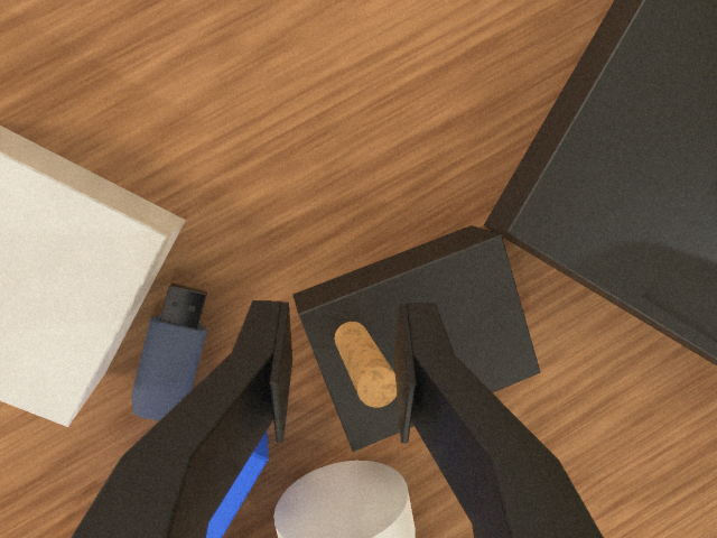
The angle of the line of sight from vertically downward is 15°.
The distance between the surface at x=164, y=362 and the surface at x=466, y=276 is 4.0 inches.
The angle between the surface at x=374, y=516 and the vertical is 0°.
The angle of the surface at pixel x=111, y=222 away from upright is 90°.
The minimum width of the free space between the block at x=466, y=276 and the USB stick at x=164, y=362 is 1.1 inches.
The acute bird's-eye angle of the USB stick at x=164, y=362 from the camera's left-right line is 73°.
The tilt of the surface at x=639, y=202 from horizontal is 0°.
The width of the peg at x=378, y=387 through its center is 0.4 inches.
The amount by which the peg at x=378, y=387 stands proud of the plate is 1.5 inches.
